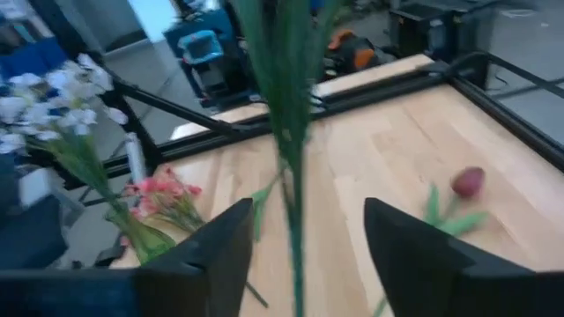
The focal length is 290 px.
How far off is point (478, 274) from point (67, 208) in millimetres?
1710

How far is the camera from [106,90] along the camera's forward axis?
42.3cm

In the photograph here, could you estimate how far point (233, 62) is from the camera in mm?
2671

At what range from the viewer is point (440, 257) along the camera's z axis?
6.4 centimetres

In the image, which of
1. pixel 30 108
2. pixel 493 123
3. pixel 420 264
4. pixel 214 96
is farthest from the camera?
pixel 214 96

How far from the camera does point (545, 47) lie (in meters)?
2.061

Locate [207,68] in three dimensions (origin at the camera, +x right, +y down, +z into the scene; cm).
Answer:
(-69.8, -84.8, 263.3)

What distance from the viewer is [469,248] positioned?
69 millimetres

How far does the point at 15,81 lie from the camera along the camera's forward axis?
0.377 meters

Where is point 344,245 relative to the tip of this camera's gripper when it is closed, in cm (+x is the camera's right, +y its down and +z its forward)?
(7.6, 10.2, 29.6)

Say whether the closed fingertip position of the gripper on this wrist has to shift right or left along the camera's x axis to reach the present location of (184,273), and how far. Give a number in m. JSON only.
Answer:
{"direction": "left", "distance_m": 0.028}

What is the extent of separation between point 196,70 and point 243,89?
18.12 inches

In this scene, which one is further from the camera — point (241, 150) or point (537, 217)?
point (241, 150)

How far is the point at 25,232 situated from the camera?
1242 mm

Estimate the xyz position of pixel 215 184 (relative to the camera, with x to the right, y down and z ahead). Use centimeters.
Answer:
(-14.2, 5.1, 60.0)

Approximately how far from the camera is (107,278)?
0.114ft

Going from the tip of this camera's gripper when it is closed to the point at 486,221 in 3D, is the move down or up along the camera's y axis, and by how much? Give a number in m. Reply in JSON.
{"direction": "down", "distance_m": 0.061}

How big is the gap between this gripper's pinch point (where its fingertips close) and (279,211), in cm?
38.6

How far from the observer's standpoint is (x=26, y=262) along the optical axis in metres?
1.131

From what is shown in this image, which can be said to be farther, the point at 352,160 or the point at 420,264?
the point at 352,160

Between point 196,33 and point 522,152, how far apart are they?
2.501m

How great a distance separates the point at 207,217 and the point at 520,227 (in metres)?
0.469

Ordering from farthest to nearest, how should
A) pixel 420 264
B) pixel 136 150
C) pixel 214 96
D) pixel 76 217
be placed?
pixel 214 96 → pixel 76 217 → pixel 136 150 → pixel 420 264

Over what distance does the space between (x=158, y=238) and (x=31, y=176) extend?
3.650 ft

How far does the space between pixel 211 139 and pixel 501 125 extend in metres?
0.600

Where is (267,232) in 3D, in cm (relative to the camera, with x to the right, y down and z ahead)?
(-2.5, 11.7, 46.1)

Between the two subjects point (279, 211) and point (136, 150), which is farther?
point (136, 150)
